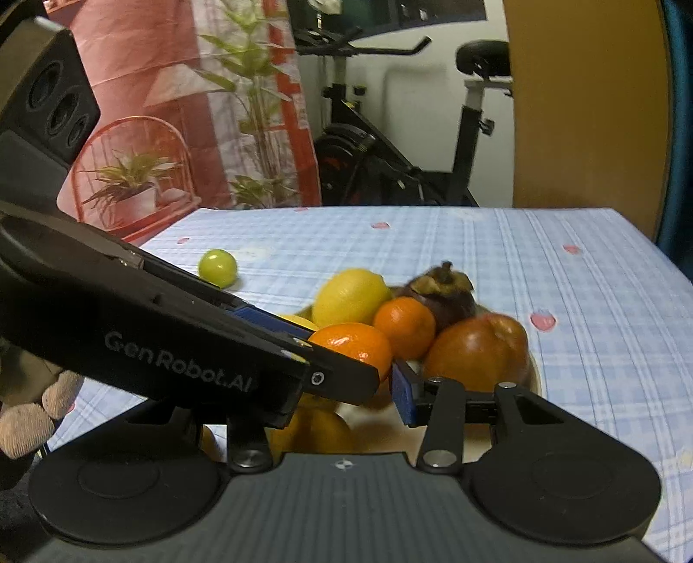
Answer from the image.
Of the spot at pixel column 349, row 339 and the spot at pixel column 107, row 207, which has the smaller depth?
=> The spot at pixel column 349, row 339.
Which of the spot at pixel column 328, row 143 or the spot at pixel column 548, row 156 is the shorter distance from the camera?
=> The spot at pixel column 548, row 156.
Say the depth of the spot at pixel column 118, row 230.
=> 81.9 cm.
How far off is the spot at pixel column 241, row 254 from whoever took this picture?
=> 43.4 cm.
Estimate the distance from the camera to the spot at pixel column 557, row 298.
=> 25.6 cm.
